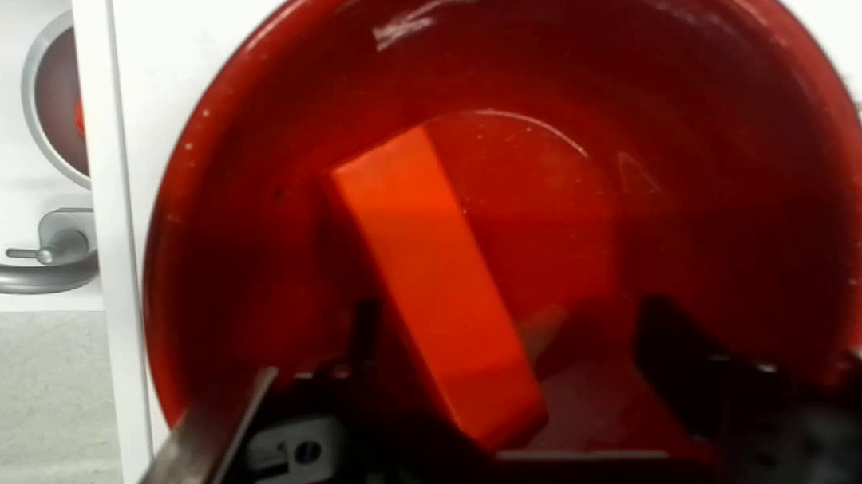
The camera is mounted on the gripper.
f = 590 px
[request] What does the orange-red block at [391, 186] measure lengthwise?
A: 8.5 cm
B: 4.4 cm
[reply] A: 8.5 cm
